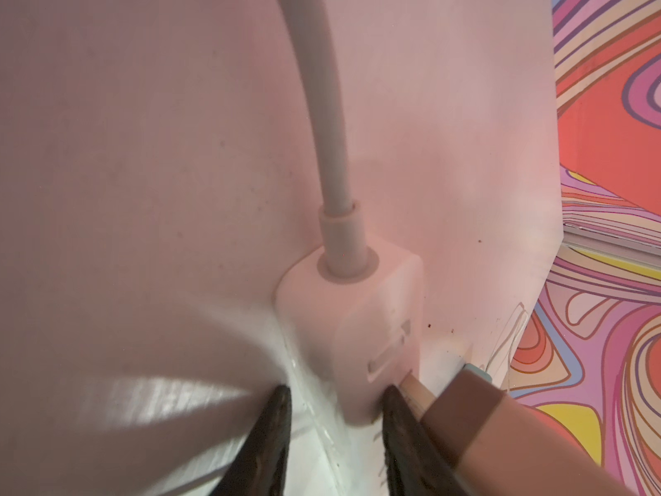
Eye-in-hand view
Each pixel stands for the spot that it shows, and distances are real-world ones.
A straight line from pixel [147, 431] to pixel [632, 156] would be 0.479 m long.
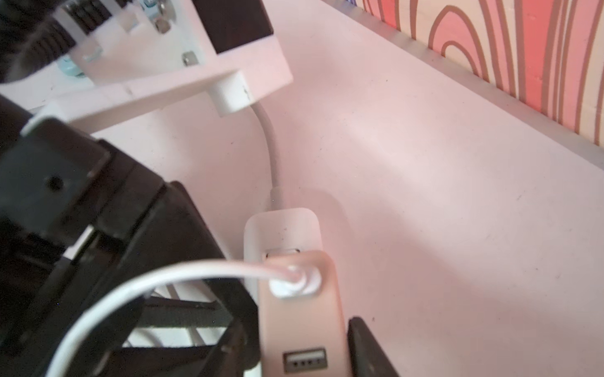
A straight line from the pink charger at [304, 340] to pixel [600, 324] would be 0.164 m long.
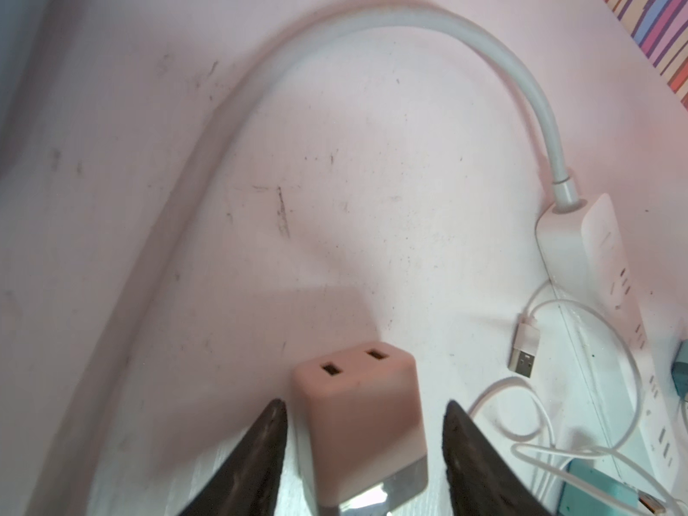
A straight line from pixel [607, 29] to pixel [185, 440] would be 0.350 m long.
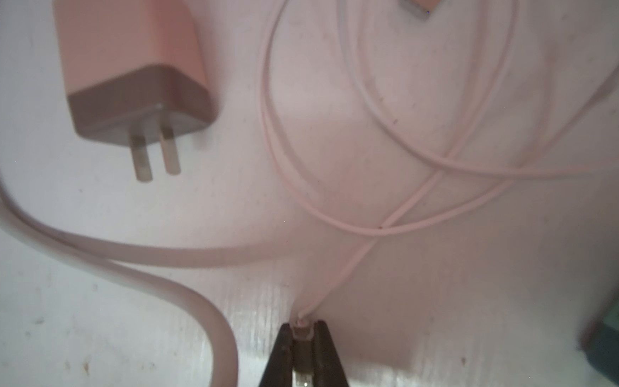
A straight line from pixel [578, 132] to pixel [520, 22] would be 0.038 m long.
